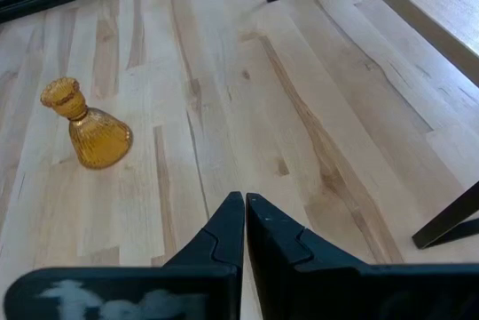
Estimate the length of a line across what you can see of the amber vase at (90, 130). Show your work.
Real span ≈ 10.0 cm
Edge pixels: (47, 87), (119, 159)
Span in the image = √((119 - 47)² + (159 - 87)²) = 102 px
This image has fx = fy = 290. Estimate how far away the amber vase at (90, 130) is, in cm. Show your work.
Depth = focal length · real span / span in the image = 290 · 10.0 / 102 = 28.4 cm
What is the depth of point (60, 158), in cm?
35.0
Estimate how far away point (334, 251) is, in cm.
6.5
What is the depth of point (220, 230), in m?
0.075
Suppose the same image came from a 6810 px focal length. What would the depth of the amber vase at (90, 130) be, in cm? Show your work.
Depth = focal length · real span / span in the image = 6810 · 10.0 / 102 = 667.6 cm
